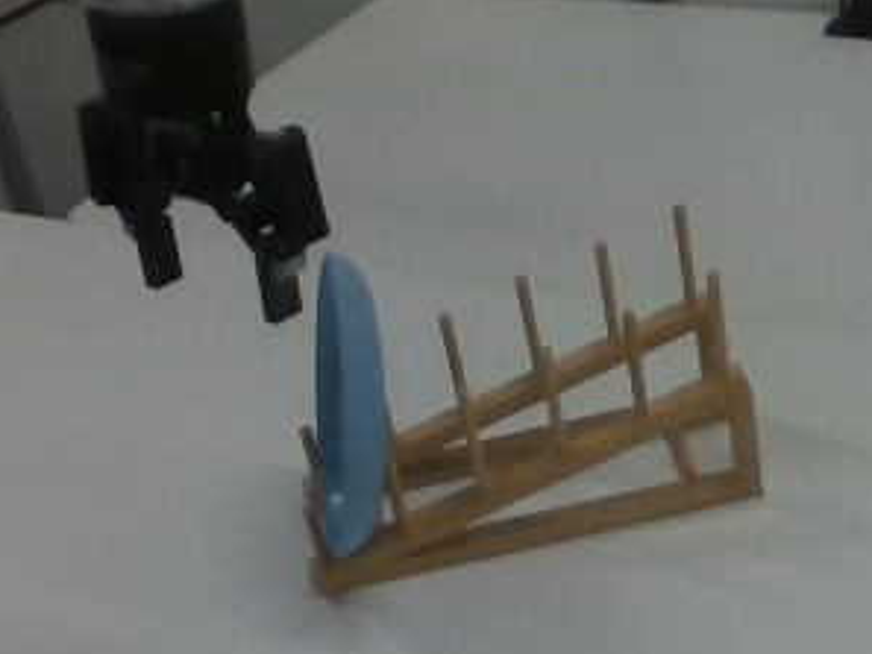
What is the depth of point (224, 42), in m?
0.866
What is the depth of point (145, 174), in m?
0.917
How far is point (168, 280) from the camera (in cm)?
97.5
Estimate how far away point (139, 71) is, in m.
0.856
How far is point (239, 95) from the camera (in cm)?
88.0
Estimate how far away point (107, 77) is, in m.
0.870
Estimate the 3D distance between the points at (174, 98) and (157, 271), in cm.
13.5
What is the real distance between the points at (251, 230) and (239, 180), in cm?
2.9
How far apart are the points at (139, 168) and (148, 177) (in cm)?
0.7
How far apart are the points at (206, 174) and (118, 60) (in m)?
0.070
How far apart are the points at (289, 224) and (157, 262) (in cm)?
12.5
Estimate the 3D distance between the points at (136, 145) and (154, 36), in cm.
8.9
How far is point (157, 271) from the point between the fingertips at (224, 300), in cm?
4.6
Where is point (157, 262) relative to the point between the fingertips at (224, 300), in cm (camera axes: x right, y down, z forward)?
-4.0, -2.1, 1.4
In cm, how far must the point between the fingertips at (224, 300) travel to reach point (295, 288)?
5.8
